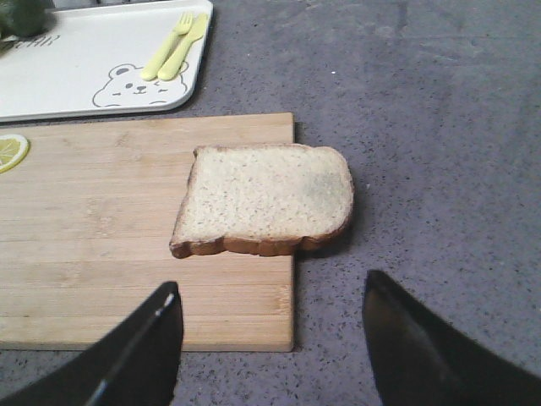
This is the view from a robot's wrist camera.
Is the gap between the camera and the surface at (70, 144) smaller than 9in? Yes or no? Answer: no
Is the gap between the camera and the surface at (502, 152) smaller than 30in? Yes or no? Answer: yes
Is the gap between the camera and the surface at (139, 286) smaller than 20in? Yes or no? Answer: yes
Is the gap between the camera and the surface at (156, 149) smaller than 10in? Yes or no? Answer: no
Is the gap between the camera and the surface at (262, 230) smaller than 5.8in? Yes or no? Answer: no
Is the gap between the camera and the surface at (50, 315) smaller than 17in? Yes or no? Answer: yes
